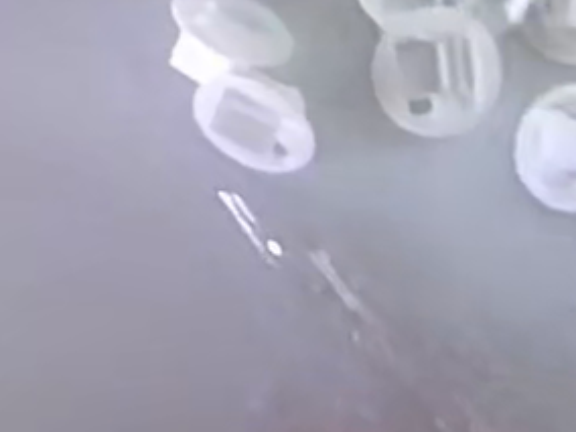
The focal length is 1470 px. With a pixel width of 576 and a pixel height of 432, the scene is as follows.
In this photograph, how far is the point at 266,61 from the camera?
0.387 meters

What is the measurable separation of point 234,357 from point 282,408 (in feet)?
0.060

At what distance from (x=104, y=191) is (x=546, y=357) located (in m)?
0.125

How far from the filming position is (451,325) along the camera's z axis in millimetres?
386

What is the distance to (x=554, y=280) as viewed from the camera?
38.9 centimetres

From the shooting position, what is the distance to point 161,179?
38.9 centimetres

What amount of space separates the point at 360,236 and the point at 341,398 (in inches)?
1.68

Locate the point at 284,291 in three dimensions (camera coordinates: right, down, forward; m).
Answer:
(-0.001, 0.020, 0.384)

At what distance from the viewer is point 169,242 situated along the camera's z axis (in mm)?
387

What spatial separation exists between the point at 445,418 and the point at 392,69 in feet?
0.301

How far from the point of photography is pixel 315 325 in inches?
15.08

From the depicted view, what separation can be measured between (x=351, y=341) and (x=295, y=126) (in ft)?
0.189

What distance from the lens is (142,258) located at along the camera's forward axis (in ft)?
1.271

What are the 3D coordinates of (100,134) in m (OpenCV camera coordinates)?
(-0.050, -0.022, 0.393)

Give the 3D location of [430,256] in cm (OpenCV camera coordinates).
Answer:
(3.8, 1.1, 38.8)

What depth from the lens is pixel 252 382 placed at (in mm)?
379

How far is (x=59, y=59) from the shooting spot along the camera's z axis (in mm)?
395
